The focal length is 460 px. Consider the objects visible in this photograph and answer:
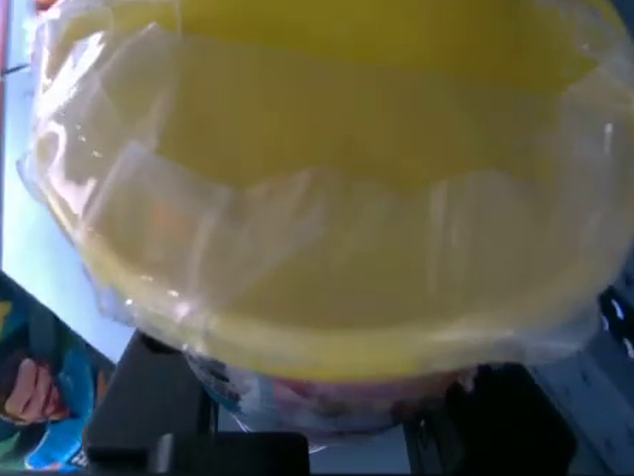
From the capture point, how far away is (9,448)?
0.532 ft

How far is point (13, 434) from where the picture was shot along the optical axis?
16.1 centimetres

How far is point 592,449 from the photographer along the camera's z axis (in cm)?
23.8

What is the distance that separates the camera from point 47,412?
6.87 inches

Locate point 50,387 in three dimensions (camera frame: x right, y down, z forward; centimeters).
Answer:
(-10.9, 6.1, 17.7)

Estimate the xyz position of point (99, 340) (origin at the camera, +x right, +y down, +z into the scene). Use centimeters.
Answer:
(-13.8, 6.5, 27.8)

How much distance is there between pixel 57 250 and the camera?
326 millimetres

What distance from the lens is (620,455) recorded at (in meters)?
0.224

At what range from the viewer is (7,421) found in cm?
15.7

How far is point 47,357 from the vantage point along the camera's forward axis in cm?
17.9

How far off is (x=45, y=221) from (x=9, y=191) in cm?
5.4
